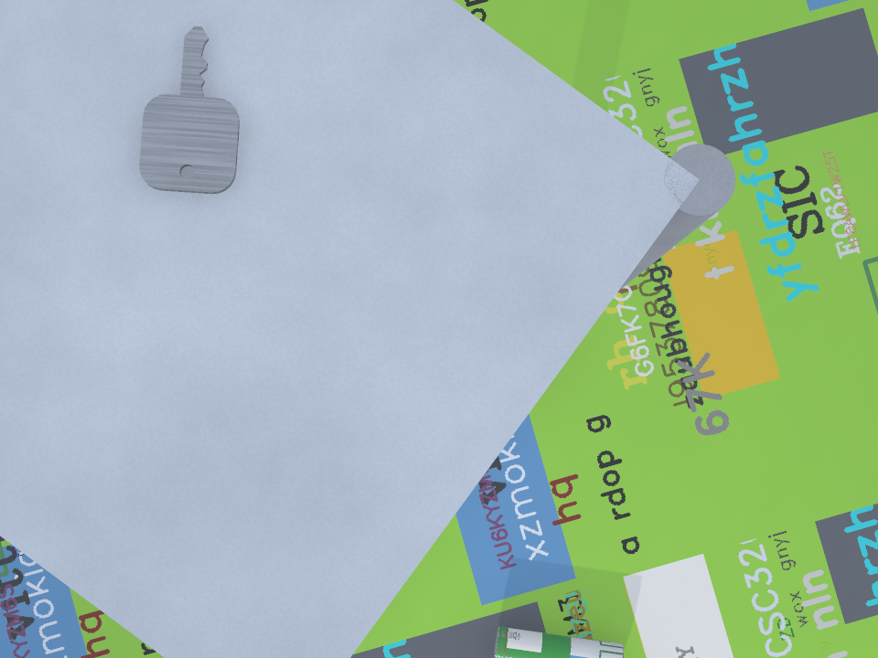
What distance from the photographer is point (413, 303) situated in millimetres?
573

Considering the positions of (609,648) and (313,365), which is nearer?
(313,365)

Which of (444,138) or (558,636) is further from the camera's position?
(558,636)

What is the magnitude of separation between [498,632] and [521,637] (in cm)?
1.3

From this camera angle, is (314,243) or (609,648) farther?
(609,648)

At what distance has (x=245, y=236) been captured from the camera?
573mm

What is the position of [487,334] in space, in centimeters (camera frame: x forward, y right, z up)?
(57.2, 1.3, -0.1)

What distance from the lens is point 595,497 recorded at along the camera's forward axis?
1.177 meters

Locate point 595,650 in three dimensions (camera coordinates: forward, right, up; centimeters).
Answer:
(115.2, 8.6, -17.7)

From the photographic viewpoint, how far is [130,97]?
1.886 ft

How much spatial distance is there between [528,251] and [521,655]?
610mm

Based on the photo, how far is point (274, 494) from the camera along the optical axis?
0.568 m

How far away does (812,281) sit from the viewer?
3.897ft

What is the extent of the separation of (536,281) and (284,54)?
9.4cm

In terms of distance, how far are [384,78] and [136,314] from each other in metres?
0.094

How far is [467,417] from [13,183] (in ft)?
0.460

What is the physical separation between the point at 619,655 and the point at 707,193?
0.615m

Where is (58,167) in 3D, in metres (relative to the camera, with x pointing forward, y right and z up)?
(0.573, -0.104, 0.044)

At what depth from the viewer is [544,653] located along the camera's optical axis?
45.25 inches

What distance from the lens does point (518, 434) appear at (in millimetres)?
1178

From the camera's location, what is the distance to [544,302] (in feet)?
1.881
